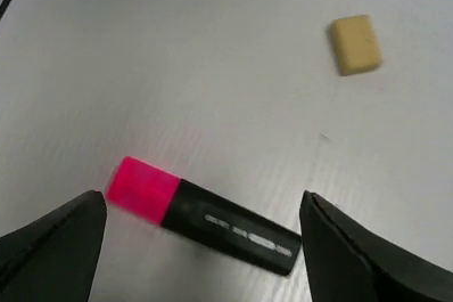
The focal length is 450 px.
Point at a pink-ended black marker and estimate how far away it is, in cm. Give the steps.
Location: (159, 197)
Edge pixels: (114, 178), (296, 256)
Apparent span = √((296 - 114)² + (256 - 178)²) = 198 px
Physical span ≈ 10.3 cm
Depth = focal length · physical span / apparent span = 450 · 10.3 / 198 = 23.4 cm
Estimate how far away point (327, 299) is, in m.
0.115
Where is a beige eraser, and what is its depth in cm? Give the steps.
Location: (357, 50)
Edge pixels: (348, 19), (362, 70)
Apparent span = √((362 - 348)² + (70 - 19)²) = 53 px
Physical span ≈ 3.2 cm
Depth = focal length · physical span / apparent span = 450 · 3.2 / 53 = 27.2 cm
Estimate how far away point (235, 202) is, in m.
0.246
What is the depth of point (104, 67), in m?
0.259
